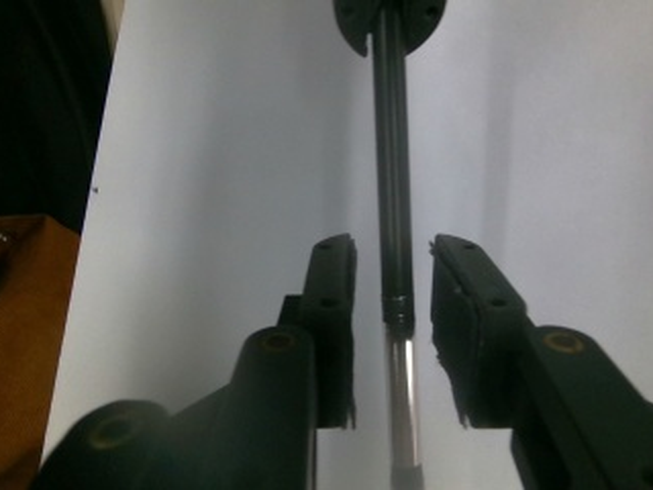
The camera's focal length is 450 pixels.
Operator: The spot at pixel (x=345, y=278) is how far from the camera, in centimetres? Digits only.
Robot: 8.7
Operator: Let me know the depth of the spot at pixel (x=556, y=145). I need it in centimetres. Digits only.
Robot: 15.6
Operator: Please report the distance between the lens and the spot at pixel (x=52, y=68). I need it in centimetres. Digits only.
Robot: 25.3
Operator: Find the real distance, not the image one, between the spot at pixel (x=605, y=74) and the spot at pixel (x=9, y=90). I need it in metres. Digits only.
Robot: 0.280
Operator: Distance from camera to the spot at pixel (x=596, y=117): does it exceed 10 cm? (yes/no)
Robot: Yes.
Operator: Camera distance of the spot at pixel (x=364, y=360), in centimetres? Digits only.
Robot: 16.1
